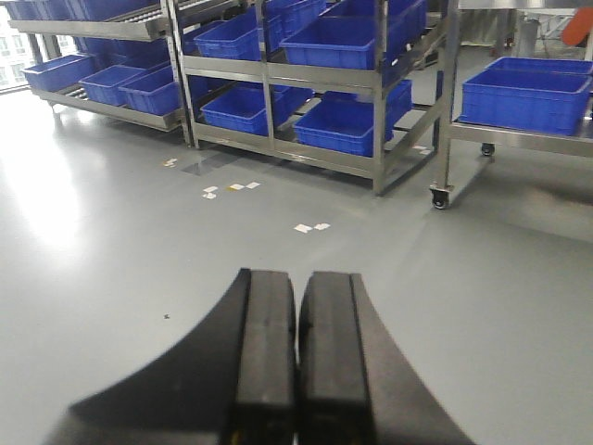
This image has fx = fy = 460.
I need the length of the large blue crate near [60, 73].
50 centimetres
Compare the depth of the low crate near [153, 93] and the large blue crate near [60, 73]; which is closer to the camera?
The low crate
